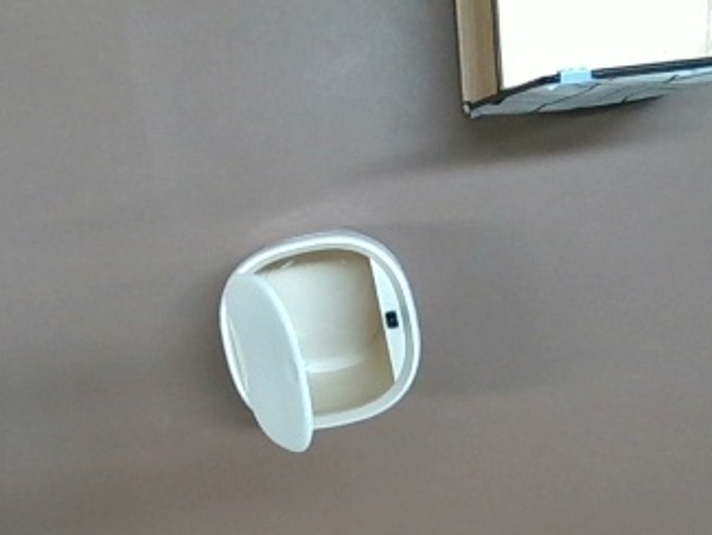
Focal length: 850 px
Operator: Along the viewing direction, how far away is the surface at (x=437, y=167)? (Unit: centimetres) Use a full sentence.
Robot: The camera is separated from the surface at (x=437, y=167) by 70.7 centimetres.
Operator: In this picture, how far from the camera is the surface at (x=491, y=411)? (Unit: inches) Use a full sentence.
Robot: The surface at (x=491, y=411) is at a depth of 28.7 inches.
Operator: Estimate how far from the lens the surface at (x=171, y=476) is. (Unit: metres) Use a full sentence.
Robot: The z-distance from the camera to the surface at (x=171, y=476) is 0.729 metres.
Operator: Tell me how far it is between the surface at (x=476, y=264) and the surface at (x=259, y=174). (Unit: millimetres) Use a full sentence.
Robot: The direct distance between the surface at (x=476, y=264) and the surface at (x=259, y=174) works out to 194 millimetres.
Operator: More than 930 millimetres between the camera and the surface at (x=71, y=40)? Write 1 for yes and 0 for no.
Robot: 0
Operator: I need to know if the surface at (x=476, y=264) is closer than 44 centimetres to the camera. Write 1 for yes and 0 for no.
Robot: 0
